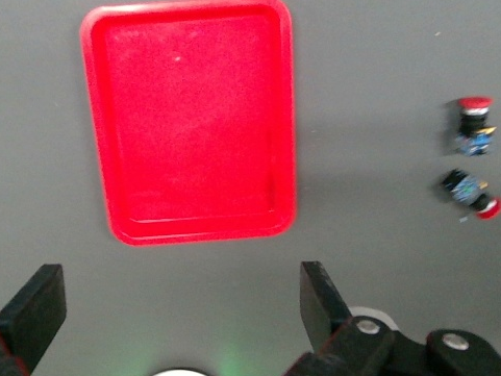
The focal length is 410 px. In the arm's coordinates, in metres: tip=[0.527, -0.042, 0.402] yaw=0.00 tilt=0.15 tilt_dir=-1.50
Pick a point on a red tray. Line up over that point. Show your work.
Red tray: pixel (184, 121)
Where the gripper would land: (198, 111)
Offset right in the image ≈ -0.019 m
Offset up in the image ≈ -0.014 m
Image right, in the arm's axes = (cos(yaw), sin(yaw)) = (cos(0.00), sin(0.00)) = (1.000, 0.000)
Image up, in the arm's axes = (-sin(yaw), cos(yaw)) = (0.000, 1.000)
Move = offset right × image right + offset up × image up = -0.019 × (1.000, 0.000) + (-0.014) × (0.000, 1.000) = (-0.019, -0.014) m
Goal = tip + move = (0.527, -0.042) + (-0.019, -0.014) = (0.508, -0.056) m
Length of the move = √((-0.019)² + (-0.014)²) = 0.024 m
Lined up before the move (within 0.02 m)? 0.024 ≥ 0.02, so no
